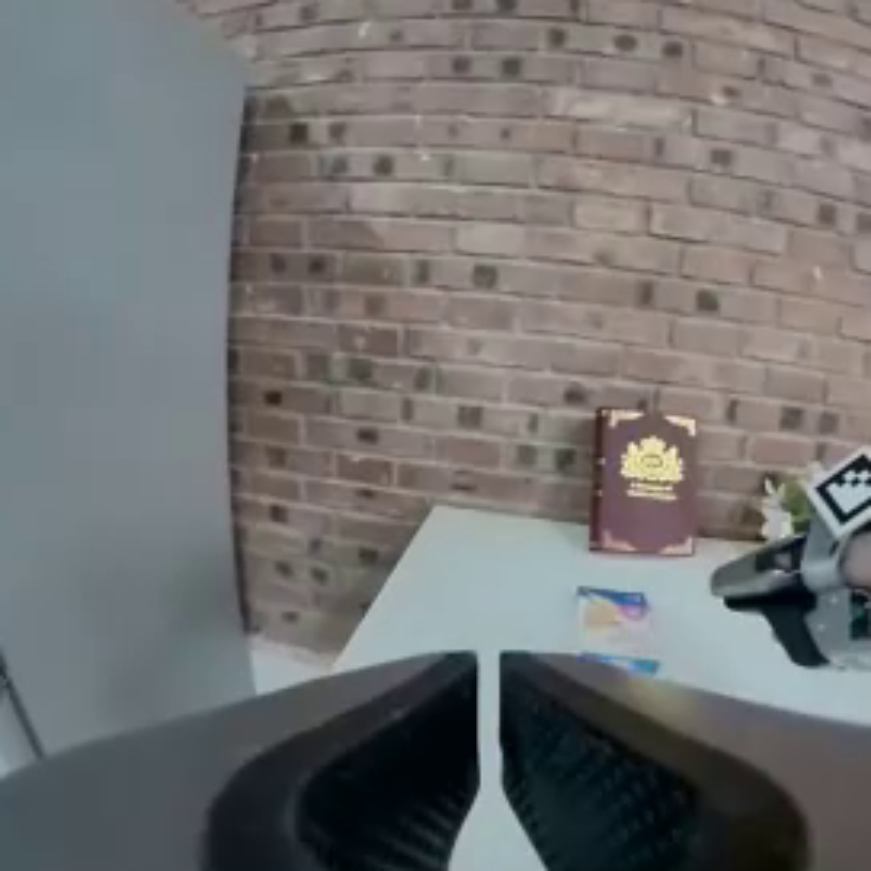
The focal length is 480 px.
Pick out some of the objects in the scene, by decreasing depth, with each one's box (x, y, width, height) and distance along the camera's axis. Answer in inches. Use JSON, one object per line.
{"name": "dark red book", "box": [589, 407, 109, 150], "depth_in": 28.3}
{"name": "colorful card", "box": [576, 586, 84, 90], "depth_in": 21.7}

